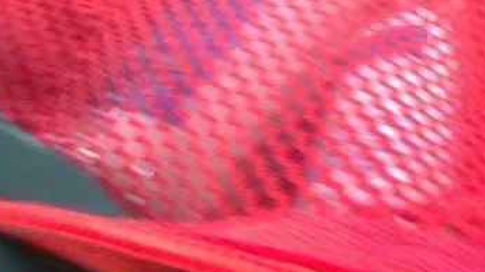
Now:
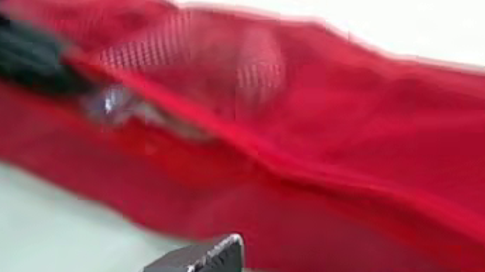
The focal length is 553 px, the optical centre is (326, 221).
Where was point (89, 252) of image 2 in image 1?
out of view
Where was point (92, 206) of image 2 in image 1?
out of view
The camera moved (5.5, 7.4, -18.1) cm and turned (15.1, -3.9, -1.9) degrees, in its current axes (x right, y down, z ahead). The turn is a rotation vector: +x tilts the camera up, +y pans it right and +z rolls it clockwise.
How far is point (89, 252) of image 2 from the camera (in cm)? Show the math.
In image 1: out of view, so can't triangulate
Estimated depth ~ 22.7 cm
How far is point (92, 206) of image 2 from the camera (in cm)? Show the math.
In image 1: out of view, so can't triangulate
Estimated depth ~ 24.8 cm
